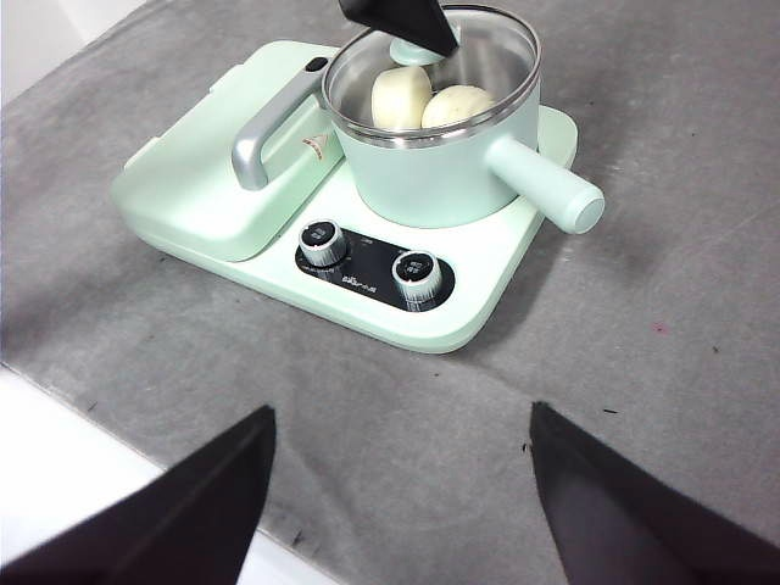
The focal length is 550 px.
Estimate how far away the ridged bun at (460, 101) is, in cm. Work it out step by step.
Physical size ≈ 5.1 cm
Opposite edges: (422, 120), (484, 90)
Apparent size = √((484 - 422)² + (120 - 90)²) = 69 px
Depth = focal length × physical size / apparent size = 550 × 5.1 / 69 = 40.7 cm
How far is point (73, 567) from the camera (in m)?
0.067
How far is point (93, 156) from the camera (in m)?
0.681
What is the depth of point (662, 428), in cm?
35.3
